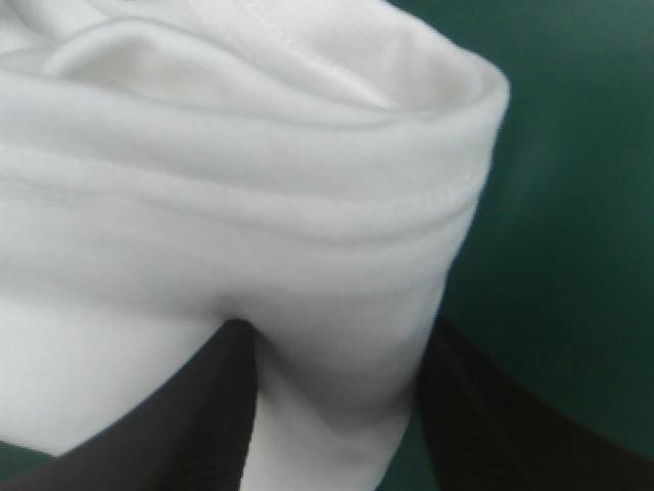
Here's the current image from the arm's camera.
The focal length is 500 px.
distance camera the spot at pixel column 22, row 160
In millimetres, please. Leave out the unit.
123
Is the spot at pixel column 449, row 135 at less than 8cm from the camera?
No
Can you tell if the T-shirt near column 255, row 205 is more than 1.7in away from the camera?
Yes
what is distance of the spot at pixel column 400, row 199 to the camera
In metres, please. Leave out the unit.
0.102
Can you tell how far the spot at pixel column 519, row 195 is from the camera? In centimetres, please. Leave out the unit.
10.5
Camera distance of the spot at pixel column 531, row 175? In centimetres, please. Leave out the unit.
10.3
